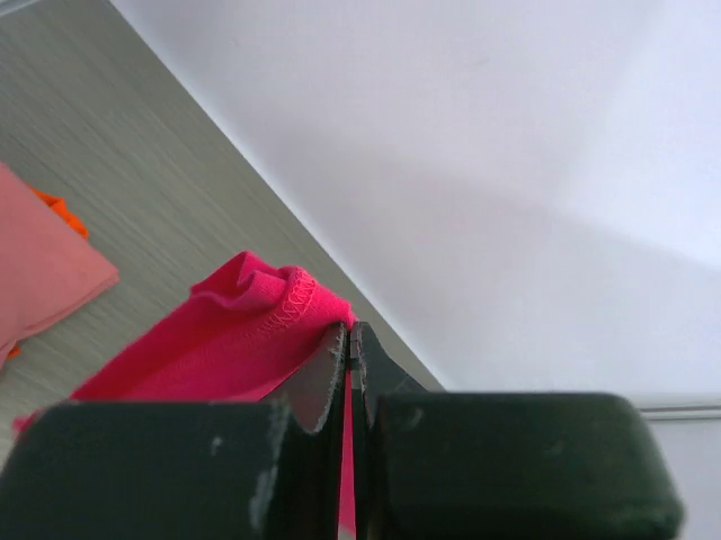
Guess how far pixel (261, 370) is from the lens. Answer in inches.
around 5.9 in
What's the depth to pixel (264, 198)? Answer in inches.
around 27.4 in
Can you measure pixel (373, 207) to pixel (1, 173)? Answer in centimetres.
around 48.3 cm
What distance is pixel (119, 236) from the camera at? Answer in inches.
around 19.8 in
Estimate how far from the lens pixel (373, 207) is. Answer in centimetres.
around 72.8 cm
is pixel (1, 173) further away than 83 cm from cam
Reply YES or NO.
NO
